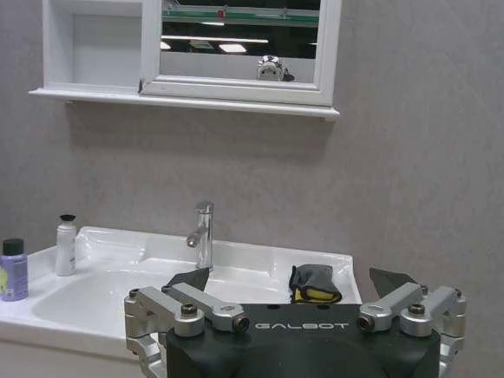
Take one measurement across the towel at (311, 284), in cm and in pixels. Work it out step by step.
True size ≈ 11.2 cm
Edge pixels: (289, 284), (334, 284)
Apparent size = 334 - 289 = 45 px
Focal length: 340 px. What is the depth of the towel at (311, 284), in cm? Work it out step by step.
Distance = focal length · true size / apparent size = 340 · 11.2 / 45 = 84.6 cm
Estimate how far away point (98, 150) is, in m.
1.000
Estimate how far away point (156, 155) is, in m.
0.983
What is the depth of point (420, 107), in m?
0.889
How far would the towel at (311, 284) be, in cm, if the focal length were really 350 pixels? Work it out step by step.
Distance = focal length · true size / apparent size = 350 · 11.2 / 45 = 87.1 cm
